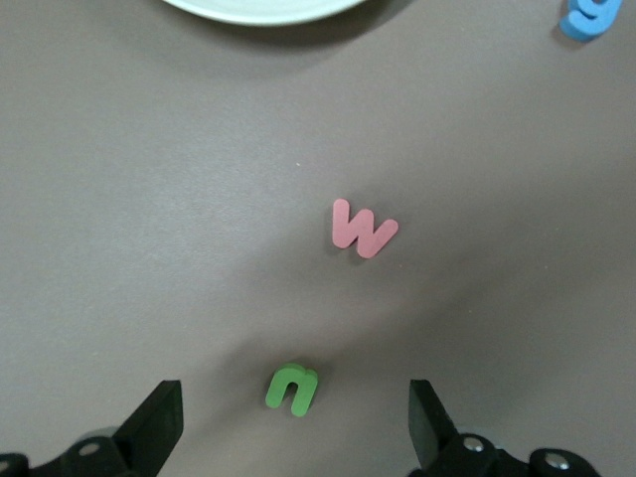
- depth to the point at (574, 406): 8.5 inches
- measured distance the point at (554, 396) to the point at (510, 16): 8.3 inches
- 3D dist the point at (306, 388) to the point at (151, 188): 5.2 inches
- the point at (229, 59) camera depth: 7.9 inches
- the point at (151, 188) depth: 7.9 inches
